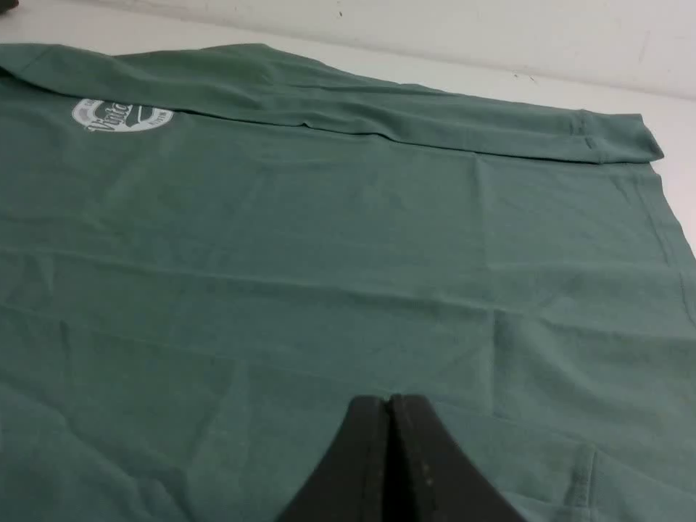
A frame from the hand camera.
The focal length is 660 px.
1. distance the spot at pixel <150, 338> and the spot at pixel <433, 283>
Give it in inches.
6.7 inches.
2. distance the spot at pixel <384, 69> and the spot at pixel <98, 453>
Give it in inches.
22.1 inches.
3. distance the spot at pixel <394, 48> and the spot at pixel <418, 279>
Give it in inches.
18.0 inches.
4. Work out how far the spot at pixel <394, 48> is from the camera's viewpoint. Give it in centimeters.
78.4 centimeters.
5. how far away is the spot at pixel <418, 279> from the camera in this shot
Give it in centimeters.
41.2 centimeters.
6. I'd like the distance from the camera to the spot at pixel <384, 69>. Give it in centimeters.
73.7 centimeters.
